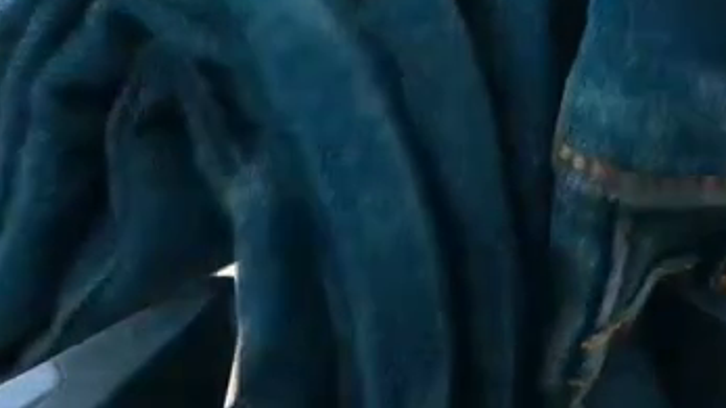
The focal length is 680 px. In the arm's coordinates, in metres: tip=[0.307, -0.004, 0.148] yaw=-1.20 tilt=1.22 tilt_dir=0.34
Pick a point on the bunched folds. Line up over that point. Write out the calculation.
Bunched folds: at (404, 166)
Spot straight below the gripper: (452, 310)
Offset right in the picture ~ -0.011 m
Offset up in the picture ~ -0.004 m
Picture right, in the arm's axes = (cos(yaw), sin(yaw)) = (cos(-1.20), sin(-1.20)) = (0.362, -0.932)
Picture up, in the arm's axes = (-sin(yaw), cos(yaw)) = (0.932, 0.362)
Move = offset right * picture right + offset up * picture up = -0.011 * (0.362, -0.932) + (-0.004) * (0.932, 0.362) = (-0.008, 0.009) m
Target = tip + move = (0.307, -0.004) + (-0.008, 0.009) = (0.299, 0.005) m
Length of the move = sqrt((-0.008)**2 + 0.009**2) = 0.012 m
Lined up to begin with (within 0.02 m)? 0.012 < 0.02, so yes
